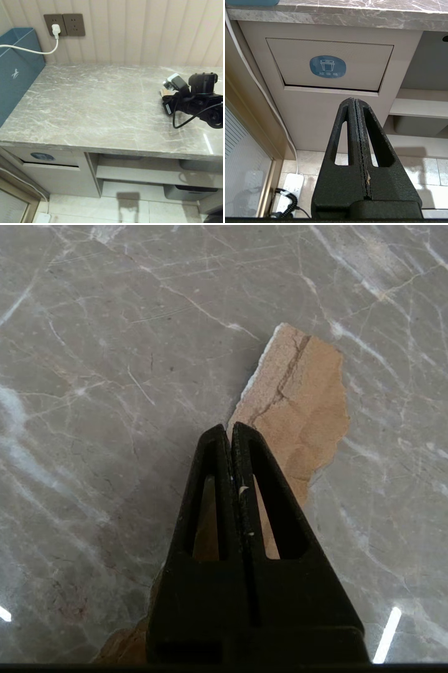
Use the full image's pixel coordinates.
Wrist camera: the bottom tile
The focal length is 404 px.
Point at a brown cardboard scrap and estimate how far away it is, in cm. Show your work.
Position in the image: (297, 406)
Opposite edges: (245, 387), (341, 438)
Size in pixels = √((341 - 245)² + (438 - 387)²) = 109 px
Actual size ≈ 3.7 cm
Distance = focal length · actual size / size in pixels = 404 · 3.7 / 109 = 13.7 cm
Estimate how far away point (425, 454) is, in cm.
14.4
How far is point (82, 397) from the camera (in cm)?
11.5
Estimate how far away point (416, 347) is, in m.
0.161
